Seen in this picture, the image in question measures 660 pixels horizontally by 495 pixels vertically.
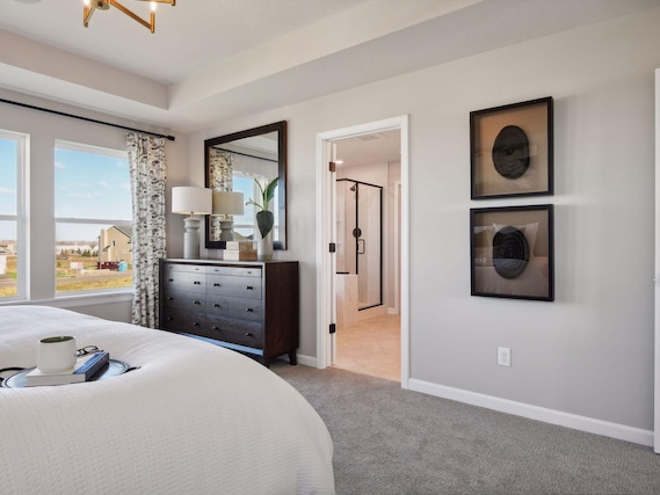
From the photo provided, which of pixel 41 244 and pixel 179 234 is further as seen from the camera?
pixel 179 234

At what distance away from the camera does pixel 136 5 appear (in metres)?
2.72

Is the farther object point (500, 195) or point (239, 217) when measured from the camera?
point (239, 217)

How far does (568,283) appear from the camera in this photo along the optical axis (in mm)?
2541

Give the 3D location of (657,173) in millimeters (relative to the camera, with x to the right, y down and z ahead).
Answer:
(1686, -382, 2191)

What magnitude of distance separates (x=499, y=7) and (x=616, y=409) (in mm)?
2316

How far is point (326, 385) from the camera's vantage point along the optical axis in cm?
328

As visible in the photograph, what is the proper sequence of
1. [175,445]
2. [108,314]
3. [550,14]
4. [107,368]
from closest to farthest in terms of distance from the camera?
[175,445] → [107,368] → [550,14] → [108,314]

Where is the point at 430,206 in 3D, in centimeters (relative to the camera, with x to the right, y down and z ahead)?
(73, -29, 308)

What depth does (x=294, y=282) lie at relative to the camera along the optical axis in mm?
3831

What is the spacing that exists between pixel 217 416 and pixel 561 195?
236 cm

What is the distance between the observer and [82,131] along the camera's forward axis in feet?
13.2

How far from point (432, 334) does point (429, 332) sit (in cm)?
2

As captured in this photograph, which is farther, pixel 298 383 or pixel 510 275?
pixel 298 383

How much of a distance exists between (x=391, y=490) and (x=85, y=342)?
1409mm

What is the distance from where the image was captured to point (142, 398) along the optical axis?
3.39ft

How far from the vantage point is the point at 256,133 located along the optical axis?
4169 millimetres

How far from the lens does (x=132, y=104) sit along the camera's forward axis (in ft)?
12.8

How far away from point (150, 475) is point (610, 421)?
2.53m

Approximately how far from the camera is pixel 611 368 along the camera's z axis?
2.41m

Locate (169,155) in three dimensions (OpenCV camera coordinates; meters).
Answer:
(-1.79, -1.02, 4.72)

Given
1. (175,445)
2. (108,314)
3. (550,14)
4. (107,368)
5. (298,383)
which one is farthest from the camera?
(108,314)

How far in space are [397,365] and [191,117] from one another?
3141 millimetres
